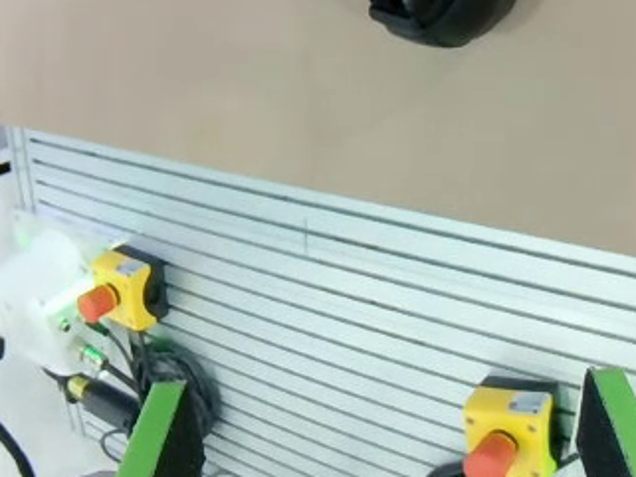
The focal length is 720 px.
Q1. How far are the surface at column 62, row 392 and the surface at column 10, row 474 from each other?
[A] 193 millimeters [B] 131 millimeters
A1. [A] 193 millimeters

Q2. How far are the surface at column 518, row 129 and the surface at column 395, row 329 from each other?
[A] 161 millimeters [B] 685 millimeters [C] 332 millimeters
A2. [C] 332 millimeters

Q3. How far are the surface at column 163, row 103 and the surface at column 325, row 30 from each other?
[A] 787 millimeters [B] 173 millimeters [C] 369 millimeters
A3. [B] 173 millimeters

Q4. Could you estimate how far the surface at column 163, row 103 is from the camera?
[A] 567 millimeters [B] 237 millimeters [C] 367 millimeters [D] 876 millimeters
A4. [A] 567 millimeters

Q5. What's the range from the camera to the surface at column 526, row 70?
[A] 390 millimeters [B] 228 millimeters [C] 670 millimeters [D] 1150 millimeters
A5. [A] 390 millimeters

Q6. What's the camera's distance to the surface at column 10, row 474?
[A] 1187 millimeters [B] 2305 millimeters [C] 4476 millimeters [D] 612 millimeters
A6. [A] 1187 millimeters

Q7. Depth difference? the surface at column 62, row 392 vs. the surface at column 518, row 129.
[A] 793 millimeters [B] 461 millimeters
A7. [A] 793 millimeters

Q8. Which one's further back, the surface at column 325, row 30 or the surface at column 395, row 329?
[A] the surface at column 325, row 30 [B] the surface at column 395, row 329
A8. [B] the surface at column 395, row 329

